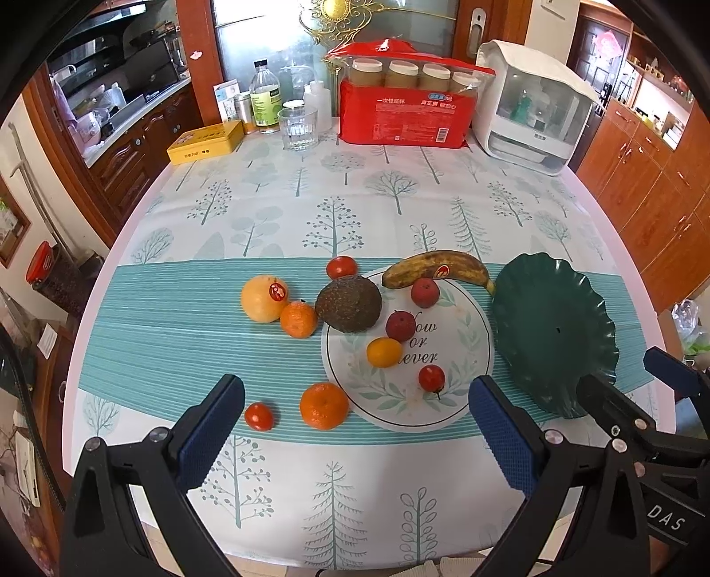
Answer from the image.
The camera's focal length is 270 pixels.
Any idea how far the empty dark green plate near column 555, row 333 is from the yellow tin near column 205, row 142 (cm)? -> 76.2 cm
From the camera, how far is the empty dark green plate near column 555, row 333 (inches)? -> 11.6 in
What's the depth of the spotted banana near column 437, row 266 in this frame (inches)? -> 12.6 in
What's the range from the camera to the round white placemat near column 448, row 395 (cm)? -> 27.1 cm
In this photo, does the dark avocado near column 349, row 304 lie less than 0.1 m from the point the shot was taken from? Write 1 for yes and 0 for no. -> 0
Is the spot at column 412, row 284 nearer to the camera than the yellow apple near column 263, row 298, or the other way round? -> the yellow apple near column 263, row 298
